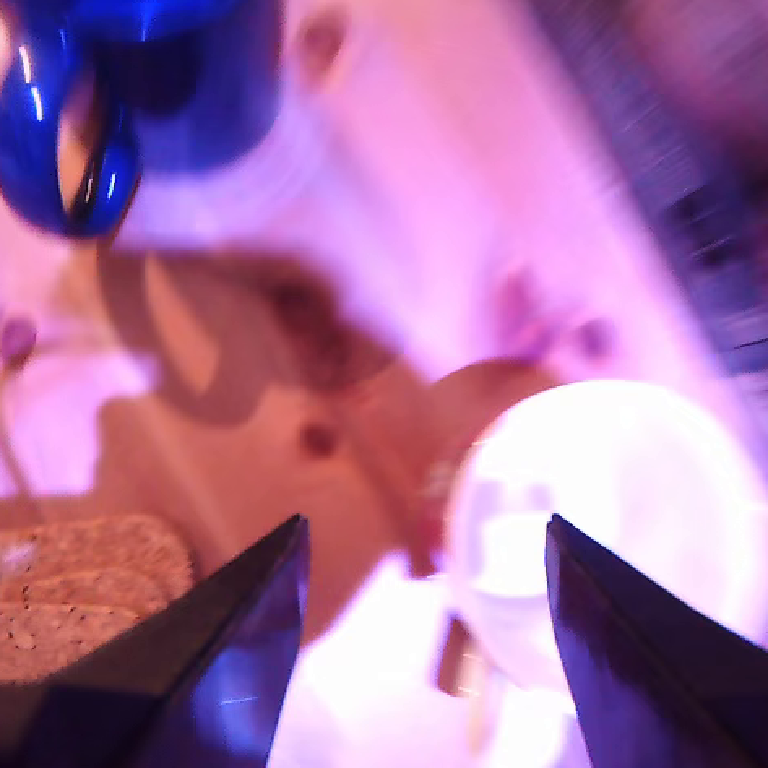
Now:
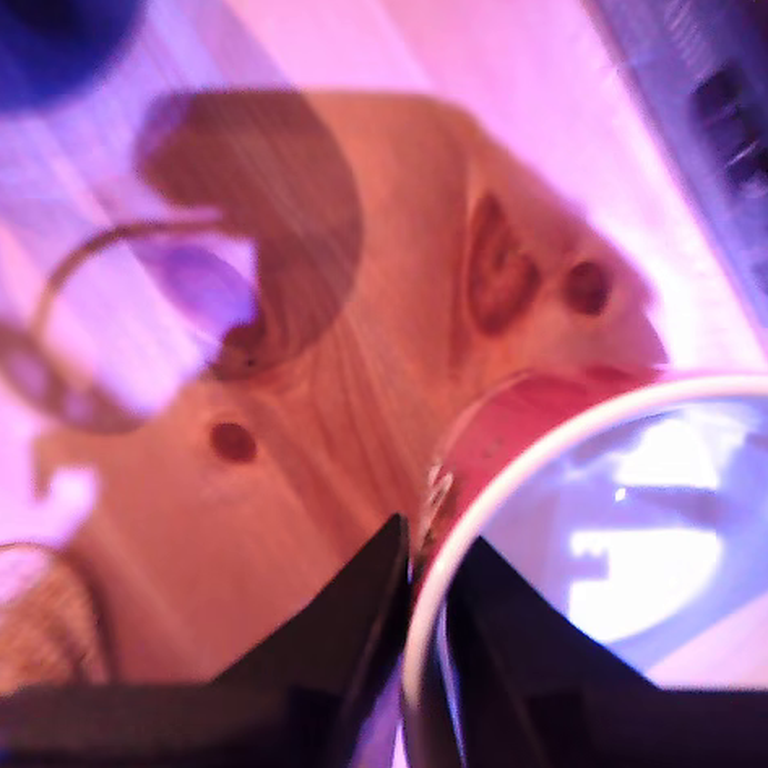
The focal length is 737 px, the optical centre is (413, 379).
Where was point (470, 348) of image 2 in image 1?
[502, 380]
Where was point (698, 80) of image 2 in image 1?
[687, 190]
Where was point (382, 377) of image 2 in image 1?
[440, 396]
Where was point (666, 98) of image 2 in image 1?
[660, 205]
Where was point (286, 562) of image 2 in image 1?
[353, 545]
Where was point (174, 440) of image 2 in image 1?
[271, 436]
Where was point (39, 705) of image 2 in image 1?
on the gripper
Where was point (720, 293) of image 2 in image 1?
[695, 350]
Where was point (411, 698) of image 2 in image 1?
moved
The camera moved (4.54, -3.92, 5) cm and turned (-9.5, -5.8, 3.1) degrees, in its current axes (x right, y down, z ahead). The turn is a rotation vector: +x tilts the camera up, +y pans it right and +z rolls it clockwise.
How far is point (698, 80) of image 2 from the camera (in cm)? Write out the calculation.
In image 1: (687, 190)
Lens distortion: small
Without the rotation = (687, 190) rotated by (9.5, 5.8, -3.1) degrees = (781, 22)
Disparity in x = 781 - 698 = 83 px
Pixels from centre = 781 - 413 = 368 px
Depth = (focal length * move right - pixels from centre * move ahead) / disparity = (737 * 4.54 - 368 * 5) / 83 = (3345.98 - 1840) / 83 = 1505.98 / 83 = 18.1 cm
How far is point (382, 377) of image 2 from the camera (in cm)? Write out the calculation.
In image 1: (440, 396)
Lens distortion: small
Without the rotation = (440, 396) rotated by (9.5, 5.8, -3.1) degrees = (514, 269)
Disparity in x = 514 - 382 = 132 px
Pixels from centre = 514 - 413 = 101 px
Depth = (focal length * move right - pixels from centre * move ahead) / disparity = (737 * 4.54 - 101 * 5) / 132 = (3345.98 - 505) / 132 = 2840.98 / 132 = 21.5 cm
